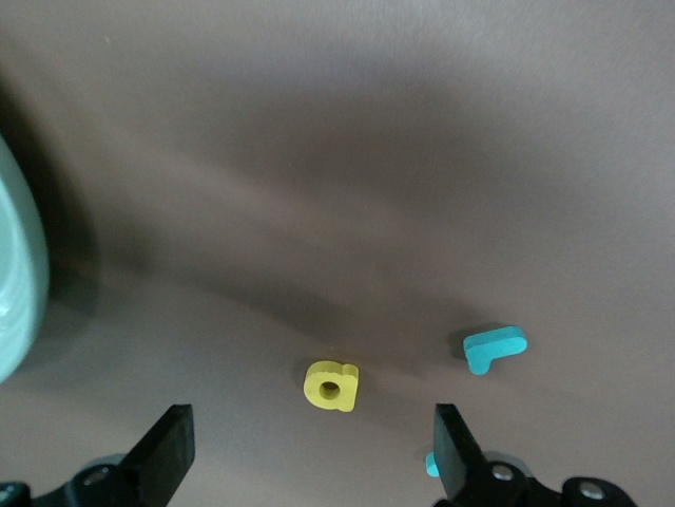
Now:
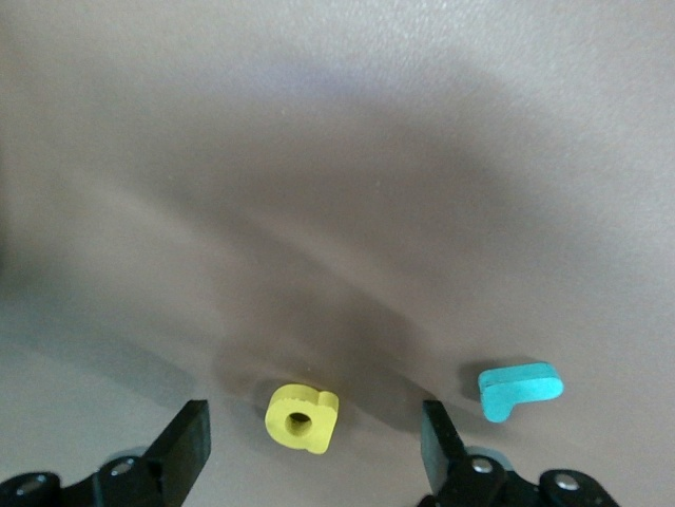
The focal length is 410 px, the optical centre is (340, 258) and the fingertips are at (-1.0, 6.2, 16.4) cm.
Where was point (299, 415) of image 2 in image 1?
[329, 384]
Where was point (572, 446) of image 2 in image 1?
[536, 385]
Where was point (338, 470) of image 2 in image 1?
[363, 421]
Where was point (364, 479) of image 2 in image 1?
[385, 427]
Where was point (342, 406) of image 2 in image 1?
[361, 372]
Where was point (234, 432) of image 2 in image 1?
[281, 401]
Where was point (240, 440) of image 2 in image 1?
[287, 407]
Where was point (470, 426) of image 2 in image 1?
[460, 379]
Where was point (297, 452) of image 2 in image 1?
[331, 411]
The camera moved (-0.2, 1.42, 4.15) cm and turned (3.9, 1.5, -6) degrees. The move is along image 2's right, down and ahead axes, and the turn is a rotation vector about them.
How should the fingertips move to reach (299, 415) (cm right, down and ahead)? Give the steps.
Match in image 1: (329, 384)
Lens distortion: small
Corrected for the turn = (329, 384) rotated by (-3.9, -1.5, 6) degrees = (303, 413)
Parallax in x = 303 - 299 = 4 px, too small to triangulate
Estimated depth: about 15.4 cm
Right of the camera = (x - centre x) * depth / focal length = (299 - 340) * 15.4 / 410 = -1.5 cm
Down from the camera = (y - centre y) * depth / focal length = (415 - 258) * 15.4 / 410 = 5.9 cm
Offset = (right, down, depth) - fingertips = (-1.5, 5.9, 15.4) - (-1.0, 6.2, 16.4) = (-0.5, -0.3, -1.0) cm
Would closing now pinch that exact spot? yes
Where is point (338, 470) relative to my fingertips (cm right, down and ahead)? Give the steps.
Match in image 1: (363, 421)
Lens distortion: small
Corrected for the turn = (363, 421) rotated by (-3.9, -1.5, 6) degrees = (334, 455)
Parallax in y = 455 - 470 = -15 px
Pixels from centre = 455 - 258 = 197 px
Depth = (focal length * move down - pixels from centre * move ahead) / parallax = (410 * 1.42 - 197 * 4.15) / (-15) = (582.2 - 817.55) / (-15) = -235.35 / (-15) = 15.7 cm
Right of the camera = (x - centre x) * depth / focal length = (338 - 340) * 15.7 / 410 = -0.1 cm
Down from the camera = (y - centre y) * depth / focal length = (470 - 258) * 15.7 / 410 = 8.1 cm
Offset = (right, down, depth) - fingertips = (-0.1, 8.1, 15.7) - (-1.0, 6.2, 16.4) = (0.9, 1.9, -0.7) cm
Would closing now pinch that exact spot? no
